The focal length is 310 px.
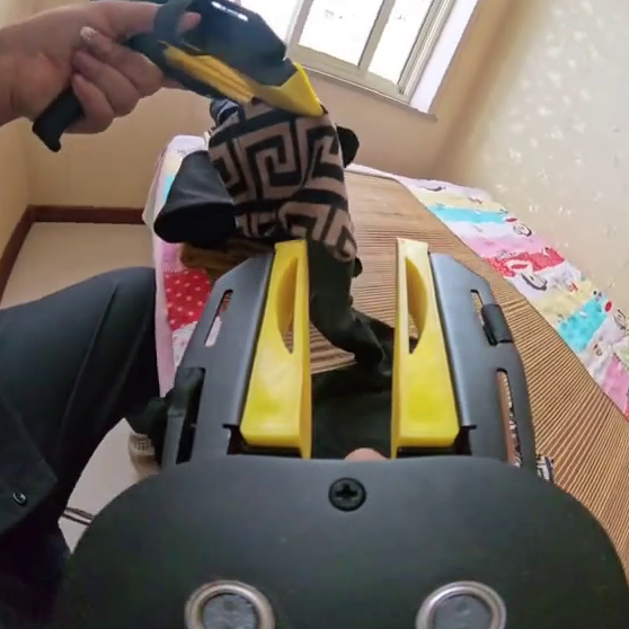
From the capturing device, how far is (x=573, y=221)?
4.307 feet

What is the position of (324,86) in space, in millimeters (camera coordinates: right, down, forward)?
(27, -1218, 1411)

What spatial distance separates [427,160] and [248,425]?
232.9 cm

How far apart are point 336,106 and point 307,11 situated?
0.57 m

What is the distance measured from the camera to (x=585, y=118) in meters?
1.08

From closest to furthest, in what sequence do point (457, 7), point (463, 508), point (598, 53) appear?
point (463, 508)
point (598, 53)
point (457, 7)

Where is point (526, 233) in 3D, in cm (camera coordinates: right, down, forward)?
(117.5, -40.3, 145.4)

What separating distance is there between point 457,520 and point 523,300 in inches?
45.46

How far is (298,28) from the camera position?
3.977 ft

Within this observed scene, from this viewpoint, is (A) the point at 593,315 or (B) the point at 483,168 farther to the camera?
(B) the point at 483,168

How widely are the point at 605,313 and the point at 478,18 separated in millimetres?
1987

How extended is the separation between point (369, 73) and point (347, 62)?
0.622ft

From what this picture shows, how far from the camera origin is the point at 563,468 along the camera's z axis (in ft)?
1.69

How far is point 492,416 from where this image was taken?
0.06m

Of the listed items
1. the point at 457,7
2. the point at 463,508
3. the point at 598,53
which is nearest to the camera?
the point at 463,508

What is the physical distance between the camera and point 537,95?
4.193 feet

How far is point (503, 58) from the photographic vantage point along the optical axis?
4.495 feet

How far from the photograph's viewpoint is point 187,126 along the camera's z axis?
136.6 cm

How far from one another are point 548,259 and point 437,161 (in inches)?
44.94

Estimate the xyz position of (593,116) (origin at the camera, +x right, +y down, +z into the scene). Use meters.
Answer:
(1.517, -0.998, 1.039)

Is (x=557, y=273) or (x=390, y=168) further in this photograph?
(x=390, y=168)

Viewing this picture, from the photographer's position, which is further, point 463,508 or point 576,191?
point 576,191

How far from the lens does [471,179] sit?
1.82 metres
